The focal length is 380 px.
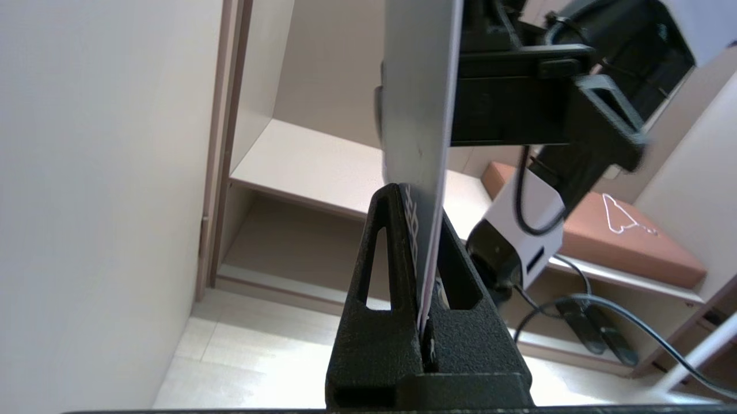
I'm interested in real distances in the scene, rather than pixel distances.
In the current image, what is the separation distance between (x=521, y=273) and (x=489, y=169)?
1.000 metres

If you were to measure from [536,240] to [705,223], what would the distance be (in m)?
1.193

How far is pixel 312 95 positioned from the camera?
4.111ft

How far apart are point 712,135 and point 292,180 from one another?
1390 millimetres

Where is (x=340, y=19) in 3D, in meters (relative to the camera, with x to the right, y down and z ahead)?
(-0.088, -0.590, 1.138)

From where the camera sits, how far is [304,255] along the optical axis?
4.086ft

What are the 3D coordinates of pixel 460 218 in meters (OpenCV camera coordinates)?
(0.272, 0.018, 1.118)

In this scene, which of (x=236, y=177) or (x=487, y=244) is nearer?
(x=487, y=244)

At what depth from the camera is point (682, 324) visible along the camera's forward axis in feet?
3.935

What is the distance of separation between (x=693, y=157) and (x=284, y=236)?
4.728 ft

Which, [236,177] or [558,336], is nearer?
[236,177]

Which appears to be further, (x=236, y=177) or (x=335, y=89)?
(x=335, y=89)

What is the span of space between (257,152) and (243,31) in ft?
1.236

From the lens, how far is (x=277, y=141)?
116.1 centimetres

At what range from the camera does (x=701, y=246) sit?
1.208m

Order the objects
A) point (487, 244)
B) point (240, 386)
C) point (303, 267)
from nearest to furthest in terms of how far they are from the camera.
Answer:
point (487, 244), point (240, 386), point (303, 267)

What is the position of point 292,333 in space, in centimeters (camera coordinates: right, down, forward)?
(-21.7, 34.2, 105.7)

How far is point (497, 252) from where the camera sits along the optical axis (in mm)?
437

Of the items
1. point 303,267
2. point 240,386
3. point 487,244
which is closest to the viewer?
point 487,244

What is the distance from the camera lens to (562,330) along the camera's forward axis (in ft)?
4.492

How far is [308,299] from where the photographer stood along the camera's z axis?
1127 mm

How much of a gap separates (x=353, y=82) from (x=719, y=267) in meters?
1.282

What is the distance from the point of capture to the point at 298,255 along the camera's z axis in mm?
1234
